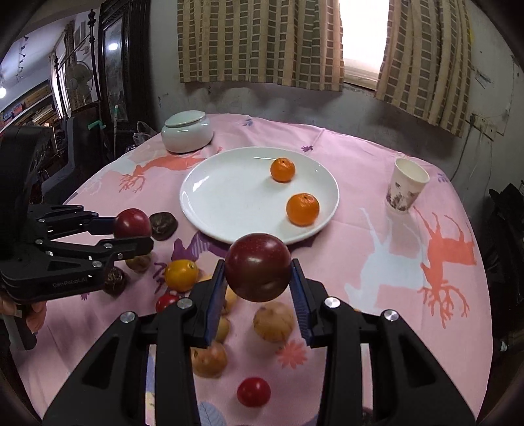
### Swiping on a touchscreen showing this image from the dark purple fruit at x=257, y=259 straight over to the paper cup, would the swipe go left or right?
right

### In the camera's image, would moving the paper cup straight to the right head it toward the dark purple fruit at x=257, y=259?
no

### If you scatter-plot the objects' pixel coordinates on matplotlib's default y-up axes without inverting them, which of the paper cup or the dark purple fruit at x=257, y=259 is plotted higher?
the dark purple fruit

